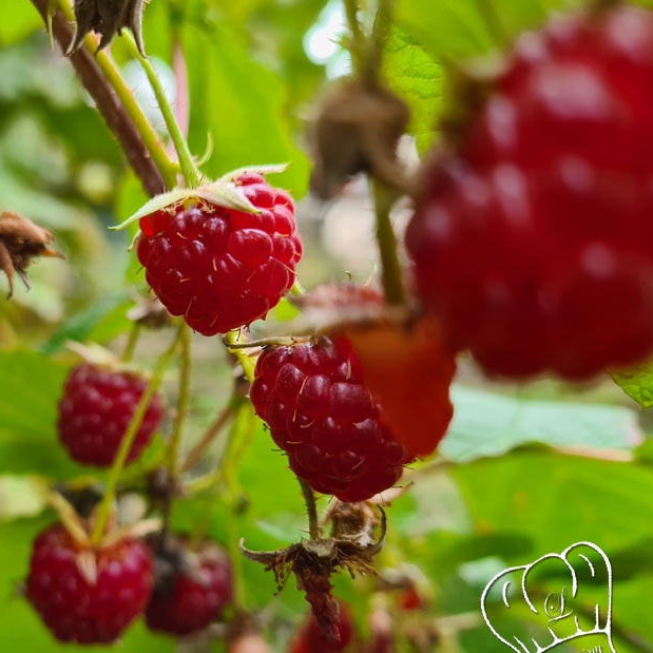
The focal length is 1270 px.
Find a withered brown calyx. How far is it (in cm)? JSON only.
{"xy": [358, 136], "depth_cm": 9.7}
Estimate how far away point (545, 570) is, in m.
0.206
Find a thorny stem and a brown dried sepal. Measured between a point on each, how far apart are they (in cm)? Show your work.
Thorny stem: at (128, 441), depth ≈ 17.3 cm
Brown dried sepal: at (327, 557), depth ≈ 13.5 cm
Offset across the image ≈ 2.4 cm
Depth offset = 17.3 − 13.5 = 3.8 cm
Straight-line distance = √(offset across the image² + depth offset²) = √(2.4² + 3.8²) = 4.5 cm
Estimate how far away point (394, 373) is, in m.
0.099
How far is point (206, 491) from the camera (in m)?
0.199
